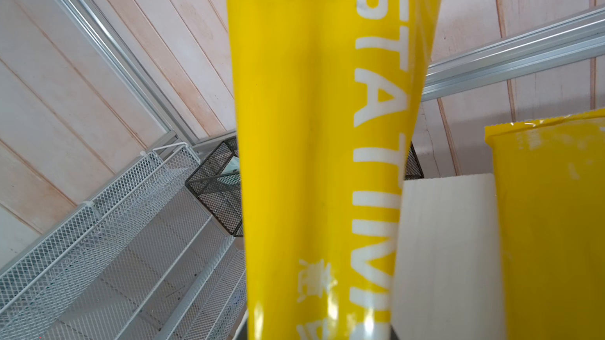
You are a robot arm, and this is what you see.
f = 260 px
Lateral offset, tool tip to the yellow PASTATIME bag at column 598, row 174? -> 14.8 centimeters right
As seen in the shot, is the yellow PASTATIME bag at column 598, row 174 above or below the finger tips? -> above
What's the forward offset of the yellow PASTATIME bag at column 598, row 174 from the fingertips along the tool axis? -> 5.6 centimeters
